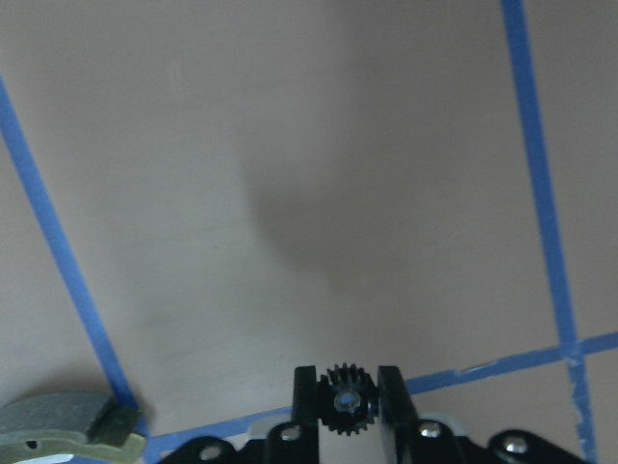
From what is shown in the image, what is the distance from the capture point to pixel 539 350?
23.2 centimetres

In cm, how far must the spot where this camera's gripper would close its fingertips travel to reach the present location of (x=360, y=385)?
0.9

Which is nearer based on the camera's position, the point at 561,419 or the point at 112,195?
the point at 112,195

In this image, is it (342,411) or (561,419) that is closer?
(342,411)

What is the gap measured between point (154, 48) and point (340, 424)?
16.6cm

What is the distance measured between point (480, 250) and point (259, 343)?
0.12 m

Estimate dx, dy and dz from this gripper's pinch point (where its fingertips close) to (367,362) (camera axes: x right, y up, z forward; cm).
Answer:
(1.6, -0.9, 6.9)

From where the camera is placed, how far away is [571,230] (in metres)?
0.22

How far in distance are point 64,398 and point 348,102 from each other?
0.20m

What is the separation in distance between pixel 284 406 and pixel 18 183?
6.56 inches

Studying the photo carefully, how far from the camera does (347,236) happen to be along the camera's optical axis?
21.3 centimetres

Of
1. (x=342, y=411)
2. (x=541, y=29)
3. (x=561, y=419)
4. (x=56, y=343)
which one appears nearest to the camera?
(x=342, y=411)

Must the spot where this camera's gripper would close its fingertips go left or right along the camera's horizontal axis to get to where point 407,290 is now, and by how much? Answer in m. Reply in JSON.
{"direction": "right", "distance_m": 0.035}

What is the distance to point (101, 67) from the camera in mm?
190

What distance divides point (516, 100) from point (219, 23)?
13.4 centimetres

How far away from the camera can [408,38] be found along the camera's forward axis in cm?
19.2

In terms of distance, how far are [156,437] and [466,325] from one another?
0.17 metres

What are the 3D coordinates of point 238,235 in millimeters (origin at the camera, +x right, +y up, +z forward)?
(-35, -2, 211)

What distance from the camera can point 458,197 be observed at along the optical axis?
210mm

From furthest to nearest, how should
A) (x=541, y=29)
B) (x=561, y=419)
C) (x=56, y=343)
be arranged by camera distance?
(x=561, y=419) > (x=56, y=343) > (x=541, y=29)

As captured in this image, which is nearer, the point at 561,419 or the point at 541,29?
the point at 541,29

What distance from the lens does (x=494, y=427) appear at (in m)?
0.24

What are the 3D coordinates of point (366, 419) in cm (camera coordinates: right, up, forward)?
(1.8, -6.4, 15.2)

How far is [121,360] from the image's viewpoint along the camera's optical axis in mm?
223

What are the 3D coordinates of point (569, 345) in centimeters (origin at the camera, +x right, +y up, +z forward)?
(13.3, -5.9, 23.2)

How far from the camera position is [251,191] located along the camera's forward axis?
0.21 meters

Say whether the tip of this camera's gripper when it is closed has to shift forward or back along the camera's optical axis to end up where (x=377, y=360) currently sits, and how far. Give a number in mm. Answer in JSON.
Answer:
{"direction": "forward", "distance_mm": 69}
